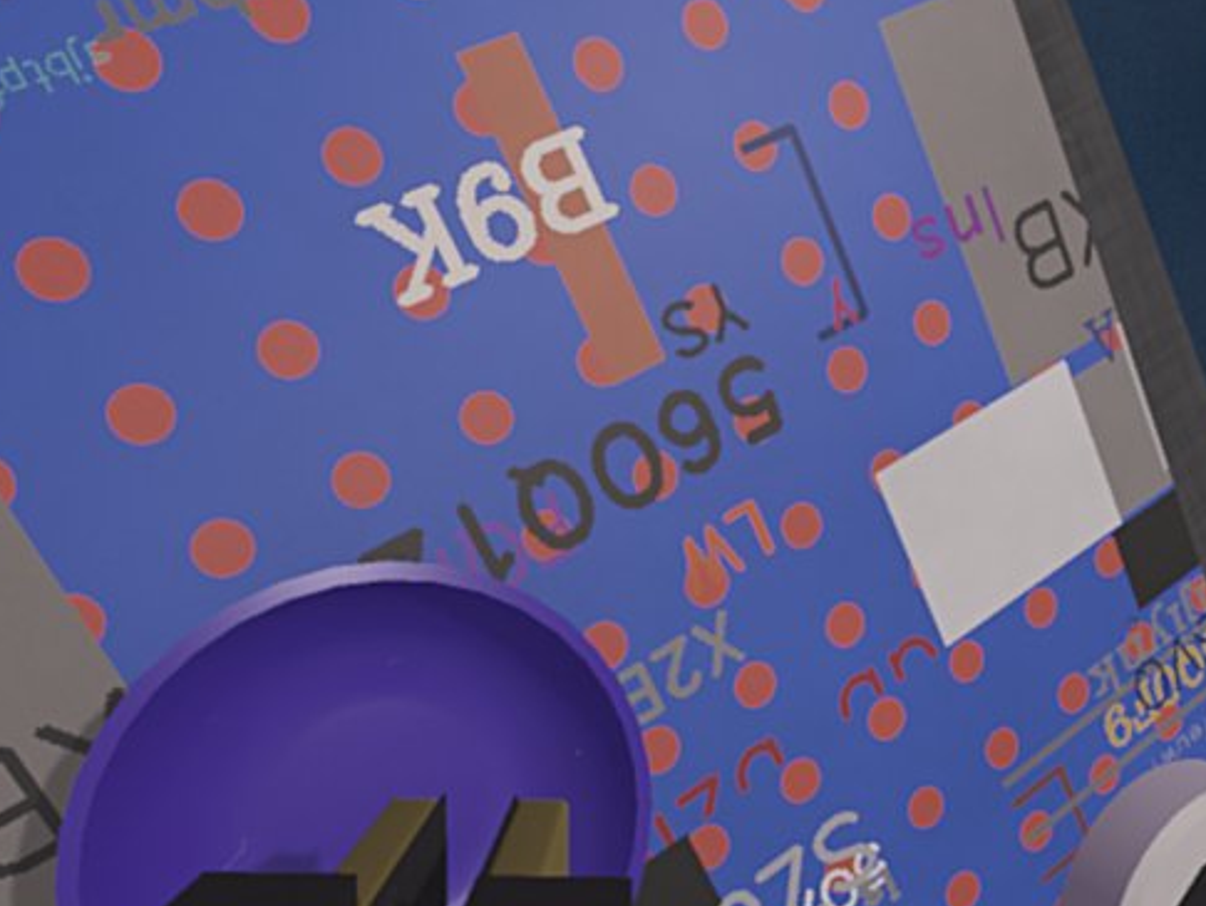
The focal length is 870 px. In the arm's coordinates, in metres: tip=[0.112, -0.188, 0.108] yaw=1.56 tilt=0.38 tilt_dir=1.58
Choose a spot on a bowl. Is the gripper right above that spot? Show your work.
Bowl: at (346, 735)
Where the gripper would land: (445, 764)
Offset right in the picture ~ -0.018 m
Offset up in the picture ~ 0.008 m
Picture right, in the arm's axes = (cos(yaw), sin(yaw)) = (cos(1.56), sin(1.56)) = (0.011, 1.000)
Picture up, in the arm's axes = (-sin(yaw), cos(yaw)) = (-1.000, 0.011)
Move = offset right * picture right + offset up * picture up = -0.018 * (0.011, 1.000) + 0.008 * (-1.000, 0.011) = (-0.008, -0.018) m
New position = tip + move = (0.112, -0.188) + (-0.008, -0.018) = (0.104, -0.206) m
Distance to move = sqrt((-0.008)**2 + (-0.018)**2) = 0.01970 m
Lined up (within 0.02 m)? 0.01970 < 0.02, so yes
